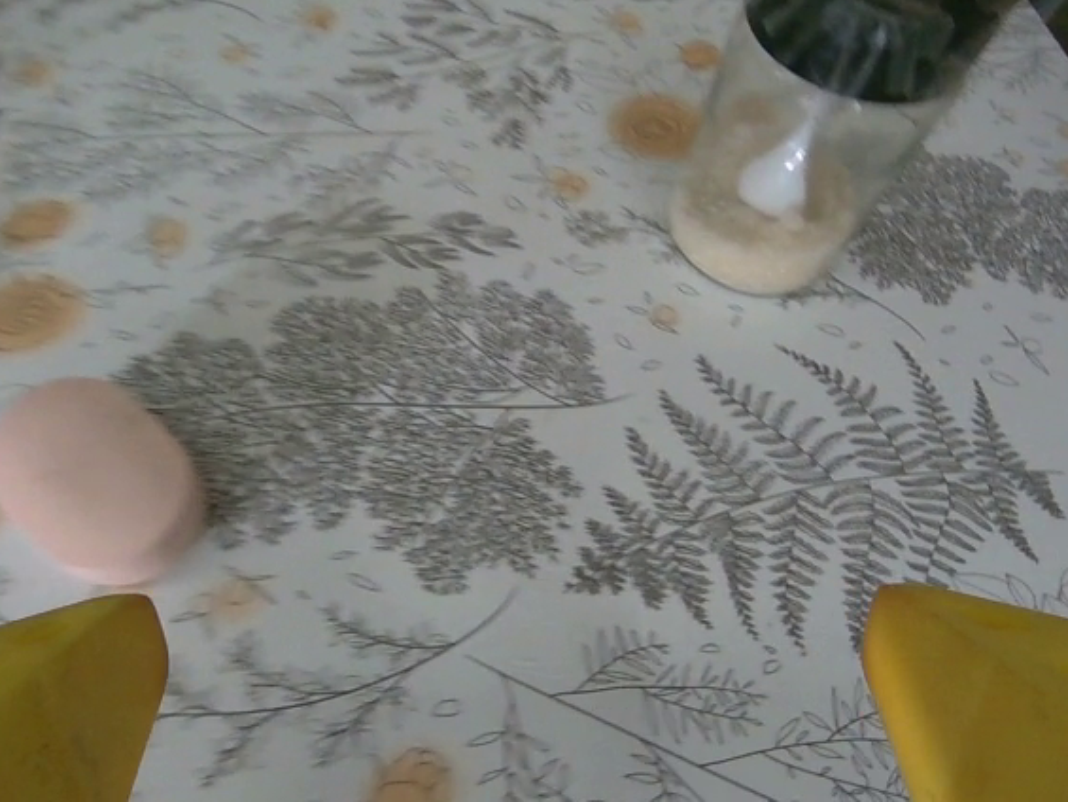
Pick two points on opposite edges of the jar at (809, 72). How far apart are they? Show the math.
Actual span ~ 6.0 cm
Edge pixels: (736, 26), (918, 141)
Span in pixels = sqrt((918 - 736)**2 + (141 - 26)**2) = 215 px
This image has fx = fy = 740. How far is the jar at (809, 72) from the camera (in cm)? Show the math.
Depth = focal length * actual span / span in pixels = 740 * 6.0 / 215 = 20.7 cm
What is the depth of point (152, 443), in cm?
19.0
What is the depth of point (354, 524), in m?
0.21
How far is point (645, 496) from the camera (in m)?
0.22
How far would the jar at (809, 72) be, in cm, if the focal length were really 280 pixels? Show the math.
Depth = focal length * actual span / span in pixels = 280 * 6.0 / 215 = 7.8 cm
